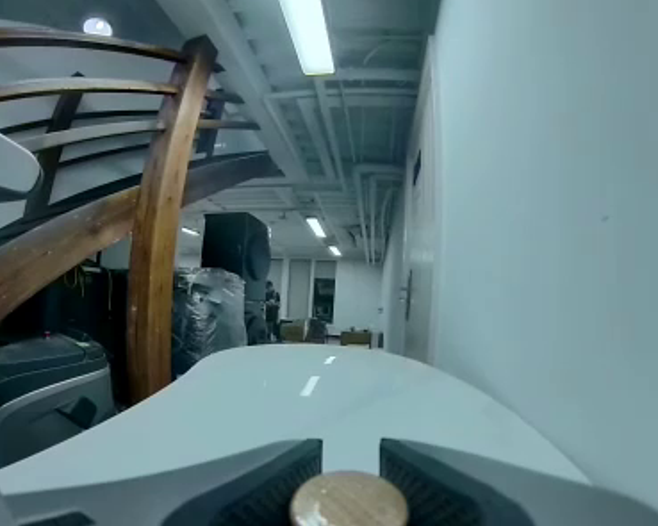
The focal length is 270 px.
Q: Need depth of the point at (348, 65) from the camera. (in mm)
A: 1526 mm
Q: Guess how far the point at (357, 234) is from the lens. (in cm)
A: 376.9 cm
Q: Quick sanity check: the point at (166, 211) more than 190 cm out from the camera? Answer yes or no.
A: no
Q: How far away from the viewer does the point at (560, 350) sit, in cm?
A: 23.9 cm
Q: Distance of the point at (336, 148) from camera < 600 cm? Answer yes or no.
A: yes
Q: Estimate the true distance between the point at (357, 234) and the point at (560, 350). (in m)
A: 3.566 m
